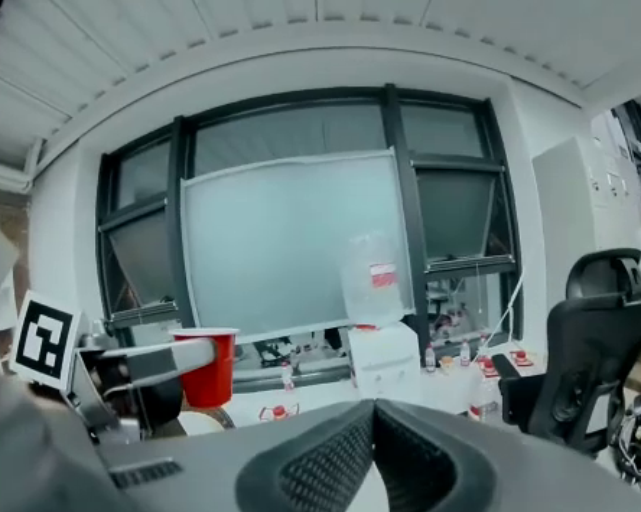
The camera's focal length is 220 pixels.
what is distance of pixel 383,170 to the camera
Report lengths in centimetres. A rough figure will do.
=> 155
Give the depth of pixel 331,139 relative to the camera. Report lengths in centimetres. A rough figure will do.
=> 165
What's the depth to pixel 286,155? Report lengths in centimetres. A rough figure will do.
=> 167
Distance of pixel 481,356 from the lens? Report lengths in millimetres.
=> 1109
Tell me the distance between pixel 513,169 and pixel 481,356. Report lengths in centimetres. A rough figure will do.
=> 152
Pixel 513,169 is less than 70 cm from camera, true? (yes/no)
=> no
